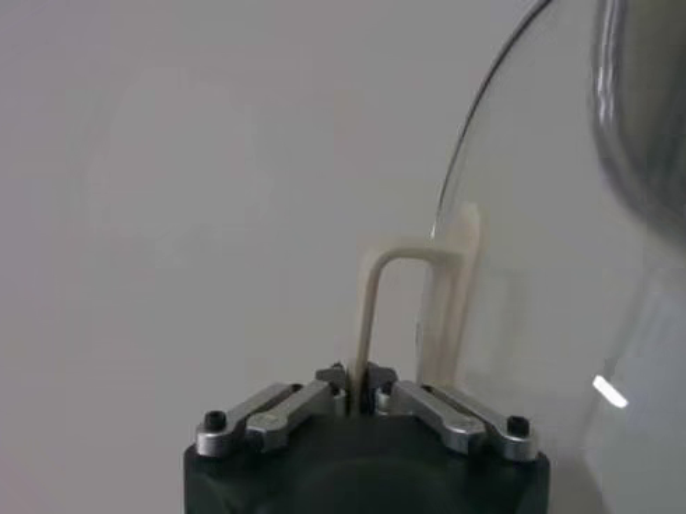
Pixel 268,115 has a depth from the camera of 473 mm.
Seen from the camera, pixel 243,183 lies at a depth of 509 mm.
A string stretched from pixel 268,115 to pixel 45,150 would measure 269 mm.
